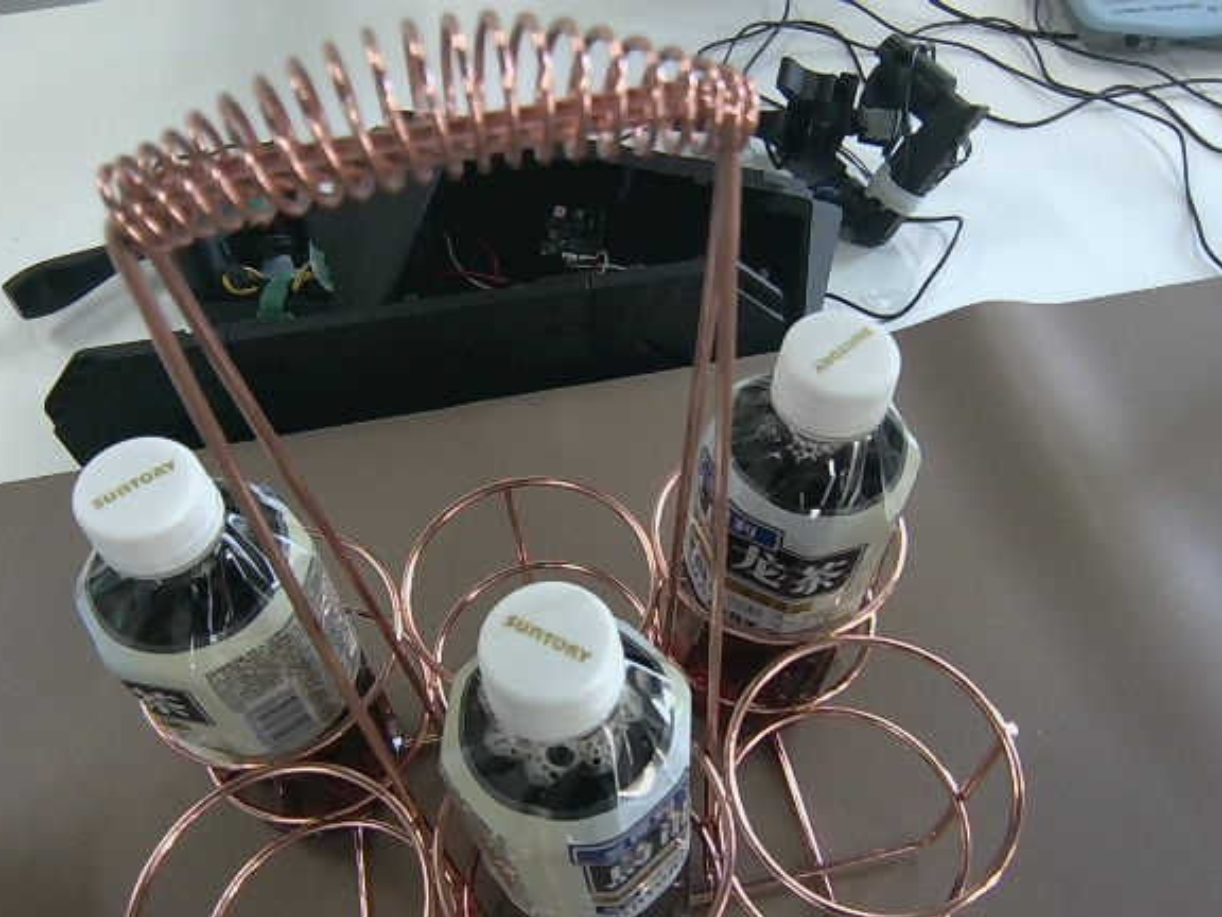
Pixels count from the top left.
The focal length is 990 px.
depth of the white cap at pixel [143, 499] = 10.2 inches.
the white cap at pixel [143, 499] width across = 1.3 inches.
